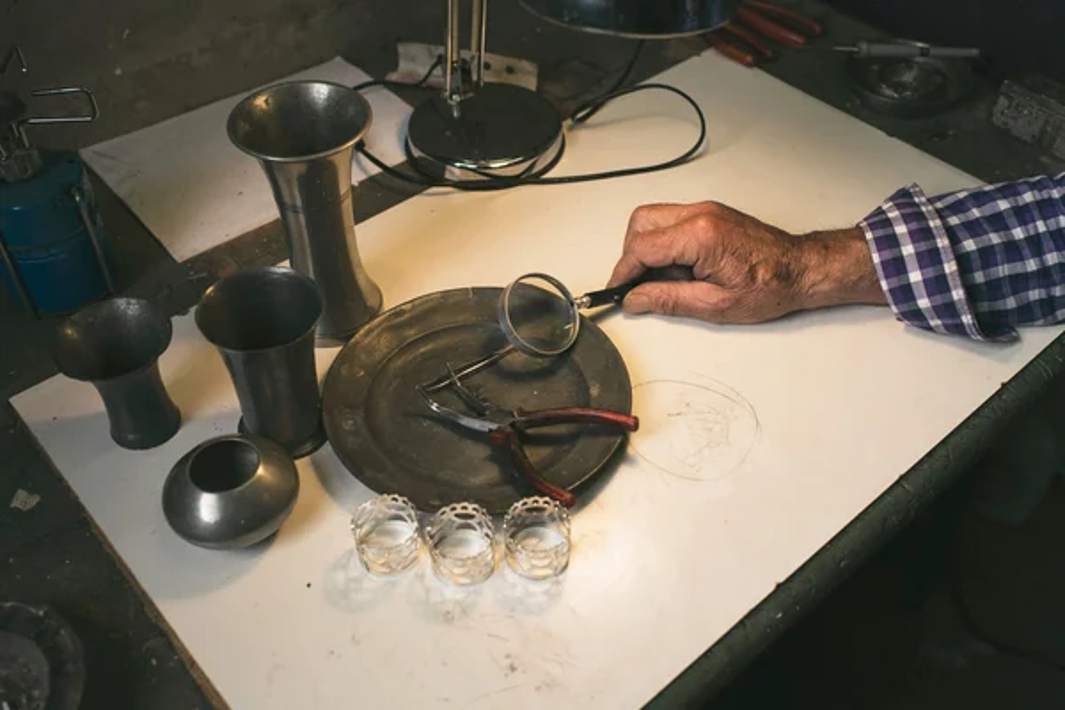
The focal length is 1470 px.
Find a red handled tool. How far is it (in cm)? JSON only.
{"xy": [520, 423], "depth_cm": 101.8}
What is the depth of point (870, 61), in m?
1.422
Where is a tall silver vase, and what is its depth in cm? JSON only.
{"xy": [315, 189], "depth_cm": 101.7}
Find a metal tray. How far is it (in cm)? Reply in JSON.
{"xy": [444, 448], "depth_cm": 102.5}
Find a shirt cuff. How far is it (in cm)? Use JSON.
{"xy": [922, 267], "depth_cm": 114.0}
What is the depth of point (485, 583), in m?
0.971
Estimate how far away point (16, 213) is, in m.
1.059
